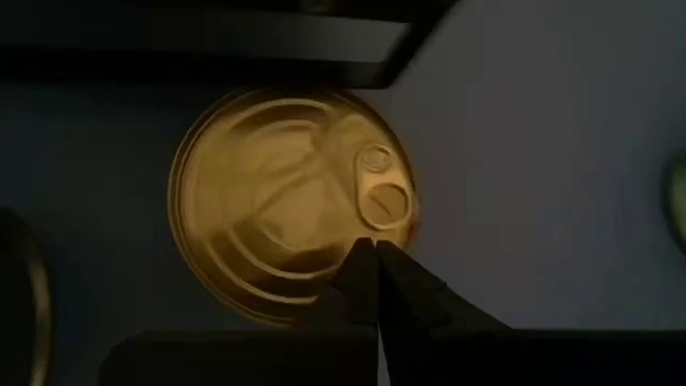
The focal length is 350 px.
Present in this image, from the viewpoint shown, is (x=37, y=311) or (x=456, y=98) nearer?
(x=37, y=311)

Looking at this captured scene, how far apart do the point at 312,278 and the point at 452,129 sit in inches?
4.66

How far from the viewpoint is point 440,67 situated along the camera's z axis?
0.195 metres

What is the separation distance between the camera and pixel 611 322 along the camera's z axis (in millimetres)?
200

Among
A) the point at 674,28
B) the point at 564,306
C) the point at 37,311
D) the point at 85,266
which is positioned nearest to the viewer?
the point at 37,311

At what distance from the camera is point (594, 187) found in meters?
0.215

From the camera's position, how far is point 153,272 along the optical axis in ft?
0.442

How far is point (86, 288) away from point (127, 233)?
0.023 meters

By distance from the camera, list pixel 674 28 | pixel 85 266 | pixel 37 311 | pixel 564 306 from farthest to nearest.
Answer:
pixel 674 28
pixel 564 306
pixel 85 266
pixel 37 311

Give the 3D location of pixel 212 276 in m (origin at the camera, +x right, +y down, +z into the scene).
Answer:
(-0.041, 0.026, 0.111)

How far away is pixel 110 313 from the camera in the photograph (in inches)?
5.10

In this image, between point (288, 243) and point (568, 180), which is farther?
point (568, 180)

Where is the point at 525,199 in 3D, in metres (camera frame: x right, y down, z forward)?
(0.103, 0.004, 0.197)

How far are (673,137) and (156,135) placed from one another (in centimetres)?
32.8

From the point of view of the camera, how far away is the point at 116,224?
135mm

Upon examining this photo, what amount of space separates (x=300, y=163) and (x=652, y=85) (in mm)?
278

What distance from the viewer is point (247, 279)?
0.371 feet

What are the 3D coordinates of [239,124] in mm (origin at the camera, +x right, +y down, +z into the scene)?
(-35, -24, 122)

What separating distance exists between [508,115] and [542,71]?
1.75 inches

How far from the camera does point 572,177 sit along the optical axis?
0.211m

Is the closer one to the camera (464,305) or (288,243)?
(464,305)

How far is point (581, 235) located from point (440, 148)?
10.3 cm

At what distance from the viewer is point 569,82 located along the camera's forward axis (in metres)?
0.225
